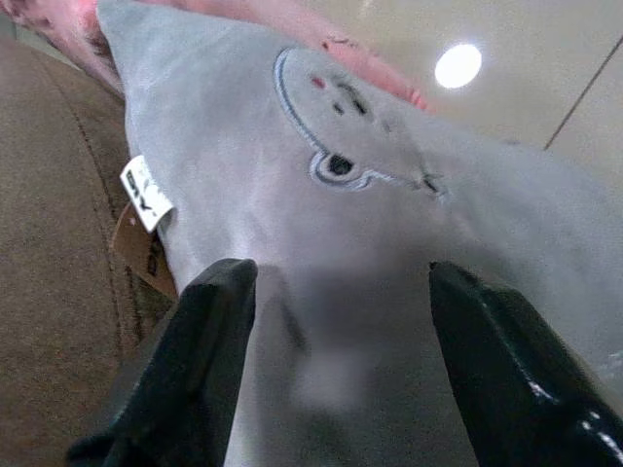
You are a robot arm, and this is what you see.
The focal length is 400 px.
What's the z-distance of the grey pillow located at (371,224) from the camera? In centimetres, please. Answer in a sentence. The estimated depth of the grey pillow located at (371,224) from the camera is 12.2 cm.
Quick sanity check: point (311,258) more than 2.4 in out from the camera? yes
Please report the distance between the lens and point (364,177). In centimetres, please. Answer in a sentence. From the viewpoint of this photo, point (364,177) is 12.8 cm away.
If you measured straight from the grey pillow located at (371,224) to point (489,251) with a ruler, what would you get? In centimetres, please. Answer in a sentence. Going straight from the grey pillow located at (371,224) to point (489,251) covers 5.1 cm.
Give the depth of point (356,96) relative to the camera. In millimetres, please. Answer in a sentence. In this image, the depth of point (356,96) is roughly 150 mm.
